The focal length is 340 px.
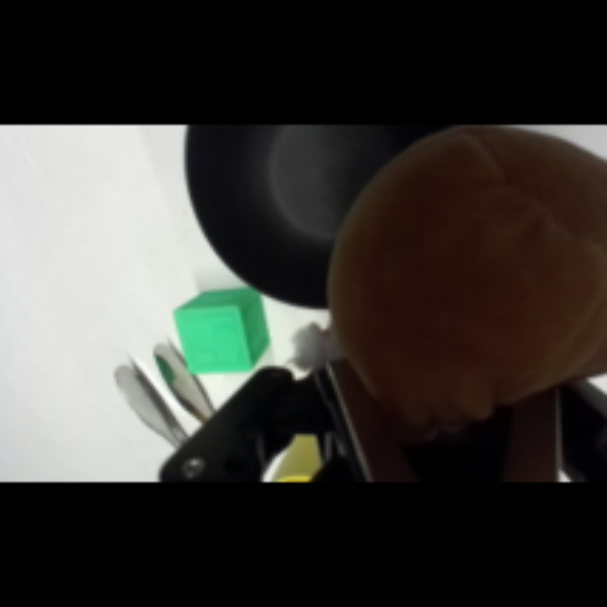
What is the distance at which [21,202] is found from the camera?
1.046 feet

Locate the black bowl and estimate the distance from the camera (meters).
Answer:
(259, 199), 0.267 meters

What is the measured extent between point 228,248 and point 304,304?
2.61 inches

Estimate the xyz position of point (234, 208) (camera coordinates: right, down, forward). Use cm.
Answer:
(-5.1, -7.0, 25.1)

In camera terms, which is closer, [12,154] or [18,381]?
[12,154]

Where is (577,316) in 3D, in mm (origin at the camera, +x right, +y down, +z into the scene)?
(66, 3, 83)

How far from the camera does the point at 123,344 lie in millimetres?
346

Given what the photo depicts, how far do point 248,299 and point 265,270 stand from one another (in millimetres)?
41

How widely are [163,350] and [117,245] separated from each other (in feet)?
0.34

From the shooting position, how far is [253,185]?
0.866ft

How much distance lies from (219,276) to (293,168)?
11.2 centimetres

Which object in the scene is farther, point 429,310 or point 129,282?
point 129,282

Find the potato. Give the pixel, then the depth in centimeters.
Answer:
(472, 270), 8.9 centimeters

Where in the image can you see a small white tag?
[307, 347]

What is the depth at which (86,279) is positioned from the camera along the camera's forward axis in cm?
33.1

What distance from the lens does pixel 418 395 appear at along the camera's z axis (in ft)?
0.29

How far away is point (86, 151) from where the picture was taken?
0.29 m

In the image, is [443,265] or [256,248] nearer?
[443,265]

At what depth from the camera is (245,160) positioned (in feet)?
0.83

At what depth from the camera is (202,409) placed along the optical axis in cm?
33.6

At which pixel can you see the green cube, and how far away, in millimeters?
(222, 330), 263 millimeters
